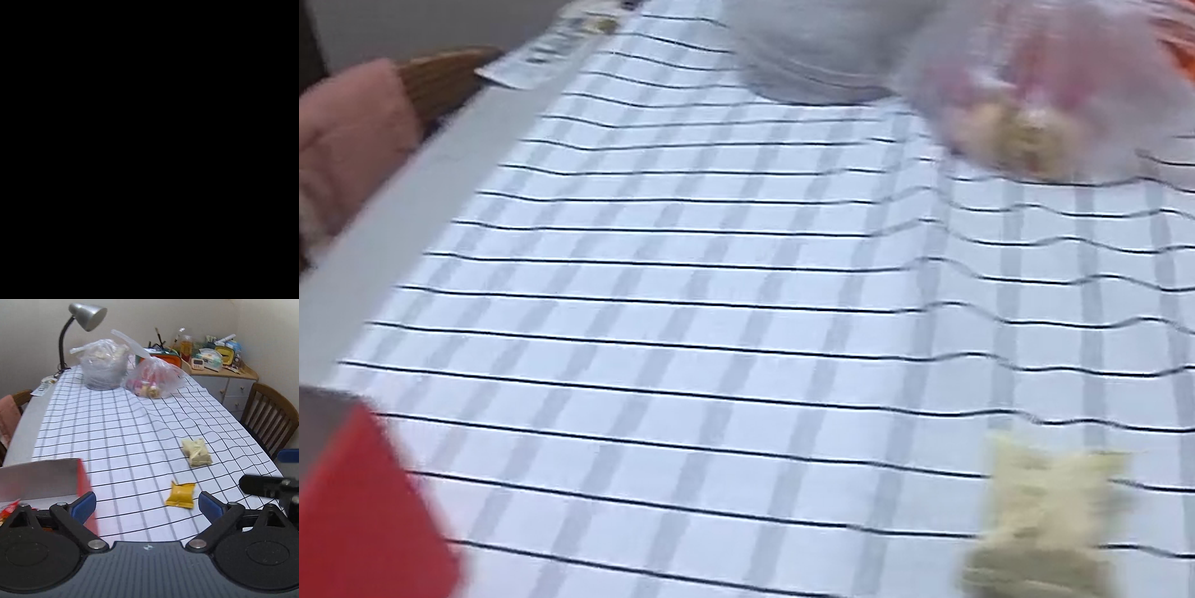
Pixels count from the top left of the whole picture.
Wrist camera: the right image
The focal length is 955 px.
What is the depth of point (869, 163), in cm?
65.0
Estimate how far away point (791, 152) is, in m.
0.676
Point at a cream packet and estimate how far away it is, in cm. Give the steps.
Location: (1044, 538)
Endpoints: (982, 517), (1111, 531)
Apparent size = sqrt((1111 - 982)^2 + (531 - 517)^2) = 130 px
Physical size: about 5.1 cm
Distance from the camera = focal length * physical size / apparent size = 955 * 5.1 / 130 = 37.5 cm
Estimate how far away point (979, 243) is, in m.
0.564
